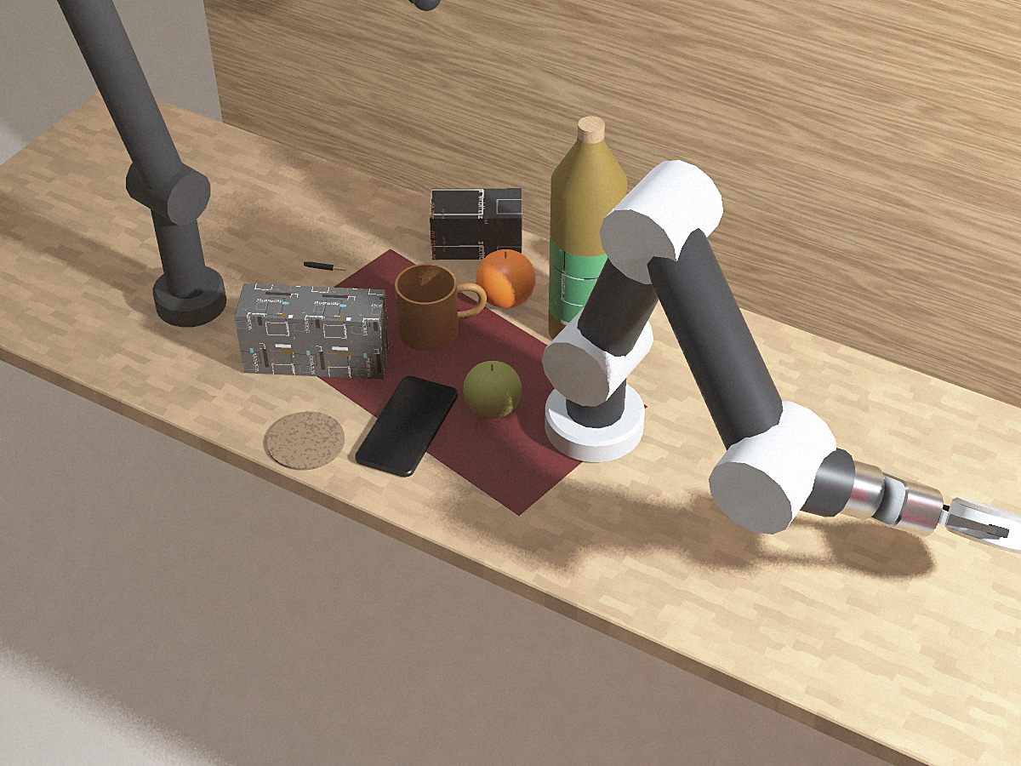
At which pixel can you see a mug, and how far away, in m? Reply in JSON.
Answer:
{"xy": [439, 309], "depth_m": 1.887}

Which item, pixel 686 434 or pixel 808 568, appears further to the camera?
pixel 686 434

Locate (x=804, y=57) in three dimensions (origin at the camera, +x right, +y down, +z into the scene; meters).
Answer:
(0.377, -0.417, 1.997)

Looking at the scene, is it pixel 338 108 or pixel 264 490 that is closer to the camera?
pixel 338 108

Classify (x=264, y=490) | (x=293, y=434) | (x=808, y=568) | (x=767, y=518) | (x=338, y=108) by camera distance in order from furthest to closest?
(x=264, y=490) → (x=338, y=108) → (x=293, y=434) → (x=808, y=568) → (x=767, y=518)

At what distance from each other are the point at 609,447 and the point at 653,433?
0.078m

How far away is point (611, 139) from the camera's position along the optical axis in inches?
88.50

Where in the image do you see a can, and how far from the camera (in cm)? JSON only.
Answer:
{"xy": [987, 518], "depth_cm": 153.5}

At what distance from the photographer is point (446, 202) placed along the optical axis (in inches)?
79.81

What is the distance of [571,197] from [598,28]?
1.511 ft

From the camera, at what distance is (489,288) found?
1944mm

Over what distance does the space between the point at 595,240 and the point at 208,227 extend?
591 millimetres

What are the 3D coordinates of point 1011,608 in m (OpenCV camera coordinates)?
(0.530, 0.239, 1.649)

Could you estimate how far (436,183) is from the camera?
2.493m

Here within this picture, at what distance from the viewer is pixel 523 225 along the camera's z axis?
2.451 m

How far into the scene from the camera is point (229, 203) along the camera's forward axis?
2.141 meters

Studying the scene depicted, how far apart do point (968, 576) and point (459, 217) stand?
772 millimetres

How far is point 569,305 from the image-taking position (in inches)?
74.02

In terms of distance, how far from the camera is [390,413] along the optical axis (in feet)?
6.046
